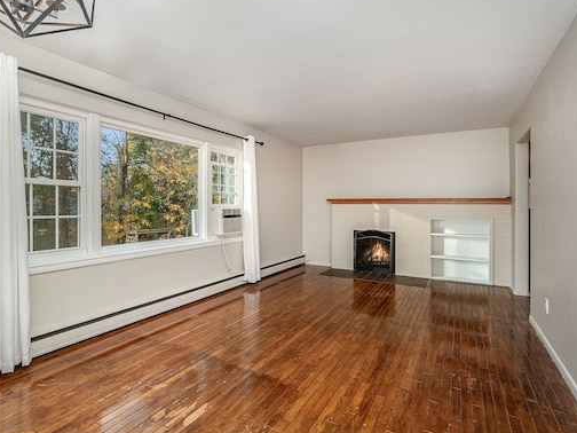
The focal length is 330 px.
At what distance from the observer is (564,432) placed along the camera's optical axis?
2042 millimetres

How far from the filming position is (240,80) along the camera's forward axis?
367cm

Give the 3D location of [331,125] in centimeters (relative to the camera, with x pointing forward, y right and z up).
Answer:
(570, 73, 157)

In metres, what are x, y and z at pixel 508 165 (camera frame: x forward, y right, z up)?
(5.84, 3.80, 0.89)

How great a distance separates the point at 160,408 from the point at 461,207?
5605 millimetres

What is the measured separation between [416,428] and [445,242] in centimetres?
484

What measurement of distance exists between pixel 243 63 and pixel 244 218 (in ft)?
9.11

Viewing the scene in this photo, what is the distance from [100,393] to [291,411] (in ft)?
4.48

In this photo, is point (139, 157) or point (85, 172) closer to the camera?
point (85, 172)

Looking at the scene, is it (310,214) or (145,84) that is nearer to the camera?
(145,84)

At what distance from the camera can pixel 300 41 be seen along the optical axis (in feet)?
9.13

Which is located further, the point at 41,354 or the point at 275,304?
the point at 275,304

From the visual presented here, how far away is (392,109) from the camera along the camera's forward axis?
476cm

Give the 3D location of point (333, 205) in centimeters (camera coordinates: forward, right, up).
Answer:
(720, 96, 24)

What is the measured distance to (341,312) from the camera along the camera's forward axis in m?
4.25

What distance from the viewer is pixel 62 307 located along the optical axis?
3096 millimetres

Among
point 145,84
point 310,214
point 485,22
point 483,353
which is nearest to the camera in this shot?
point 485,22

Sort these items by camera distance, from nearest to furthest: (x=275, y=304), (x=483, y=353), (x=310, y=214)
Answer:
(x=483, y=353) → (x=275, y=304) → (x=310, y=214)

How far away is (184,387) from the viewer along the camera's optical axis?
2463 millimetres

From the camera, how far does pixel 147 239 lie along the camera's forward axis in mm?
4134

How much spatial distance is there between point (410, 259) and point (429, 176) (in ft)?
5.34

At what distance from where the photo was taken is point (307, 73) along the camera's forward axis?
3.48 m

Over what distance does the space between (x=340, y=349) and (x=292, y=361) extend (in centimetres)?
51
